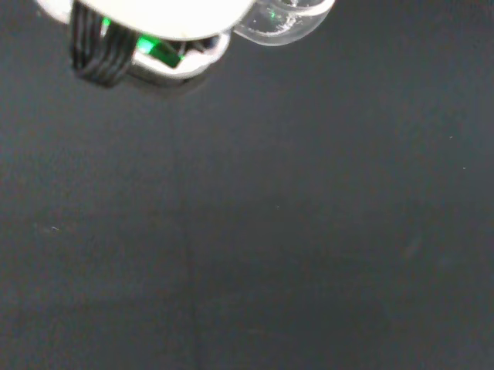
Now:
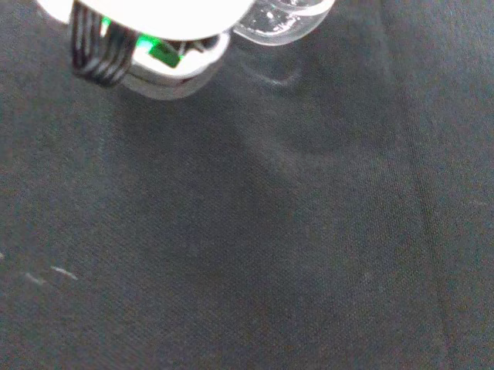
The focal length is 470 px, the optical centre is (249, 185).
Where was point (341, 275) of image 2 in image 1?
[150, 223]
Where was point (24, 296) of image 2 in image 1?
[46, 236]
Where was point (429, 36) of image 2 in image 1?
[194, 132]
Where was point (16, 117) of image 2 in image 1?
[37, 184]
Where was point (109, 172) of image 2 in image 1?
[69, 198]
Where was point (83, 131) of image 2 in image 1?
[59, 186]
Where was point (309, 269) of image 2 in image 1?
[139, 222]
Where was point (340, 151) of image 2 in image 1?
[152, 182]
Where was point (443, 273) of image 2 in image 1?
[189, 219]
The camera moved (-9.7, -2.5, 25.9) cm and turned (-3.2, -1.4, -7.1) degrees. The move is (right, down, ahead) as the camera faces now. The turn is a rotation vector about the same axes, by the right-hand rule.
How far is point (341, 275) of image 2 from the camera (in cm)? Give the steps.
Same point in image 1: (150, 223)
Lens distortion: small
Without the rotation = (150, 223) rotated by (3.2, 1.4, 7.1) degrees = (160, 185)
Shift in x = 160 − 341 = -181 px
Pixels from centre = 160 − 249 = -89 px
Depth = (focal length × move right − pixels from centre × move ahead) ÷ shift = (470 × (-9.7) − (-89) × 25.9) ÷ (-181) = (-4559 − (-2305.1)) ÷ (-181) = -2253.9 ÷ (-181) = 12.5 cm
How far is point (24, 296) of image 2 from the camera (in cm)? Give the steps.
Same point in image 1: (46, 236)
Lens distortion: small
Without the rotation = (46, 236) rotated by (3.2, 1.4, 7.1) degrees = (57, 185)
Shift in y = 185 − 296 = -111 px
Pixels from centre = 185 − 185 = 0 px
Depth = (focal length × move down − pixels from centre × move ahead) ÷ shift = (470 × (-2.5) − 0 × 25.9) ÷ (-111) = (-1175 − 0) ÷ (-111) = -1175 ÷ (-111) = 10.6 cm
